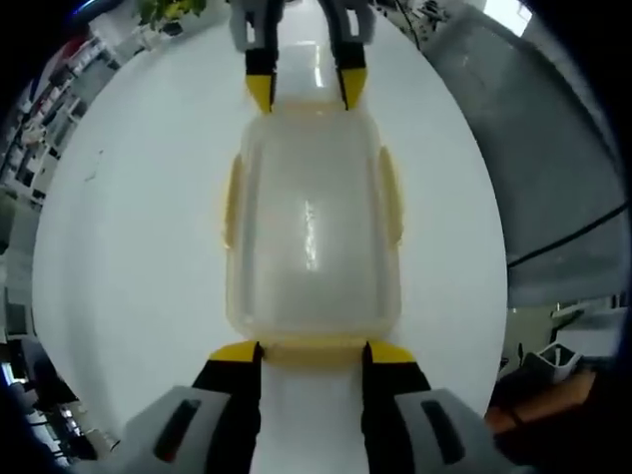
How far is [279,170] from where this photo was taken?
155mm

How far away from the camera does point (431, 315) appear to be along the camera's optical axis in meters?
0.138

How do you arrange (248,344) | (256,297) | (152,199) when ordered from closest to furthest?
(248,344), (256,297), (152,199)

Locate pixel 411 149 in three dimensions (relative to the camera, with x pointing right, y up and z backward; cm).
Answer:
(9.1, 8.4, -17.4)

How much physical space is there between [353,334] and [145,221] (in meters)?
0.223

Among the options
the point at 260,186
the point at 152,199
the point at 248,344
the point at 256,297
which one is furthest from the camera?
the point at 152,199

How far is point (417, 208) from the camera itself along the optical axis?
15.9 centimetres

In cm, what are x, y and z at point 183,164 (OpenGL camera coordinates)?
(-13.9, 7.8, -18.0)

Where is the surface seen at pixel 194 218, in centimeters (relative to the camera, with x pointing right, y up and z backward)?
(-10.7, 1.8, -16.4)

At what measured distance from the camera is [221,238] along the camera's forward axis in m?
0.158

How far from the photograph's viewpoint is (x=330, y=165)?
0.507 feet

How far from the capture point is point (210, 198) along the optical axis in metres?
0.168

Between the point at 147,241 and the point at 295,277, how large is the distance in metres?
0.160

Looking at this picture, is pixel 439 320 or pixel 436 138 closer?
pixel 439 320

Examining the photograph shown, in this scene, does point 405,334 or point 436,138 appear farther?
point 436,138

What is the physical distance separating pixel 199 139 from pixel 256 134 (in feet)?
0.256

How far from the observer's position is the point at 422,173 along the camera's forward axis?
16.7 cm

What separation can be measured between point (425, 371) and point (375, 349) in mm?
85

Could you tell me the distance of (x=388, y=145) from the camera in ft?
0.573

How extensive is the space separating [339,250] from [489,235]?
15.3cm

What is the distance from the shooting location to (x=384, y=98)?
19.3 centimetres

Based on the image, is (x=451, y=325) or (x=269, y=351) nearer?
(x=269, y=351)

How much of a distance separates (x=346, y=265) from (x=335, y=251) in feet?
0.038
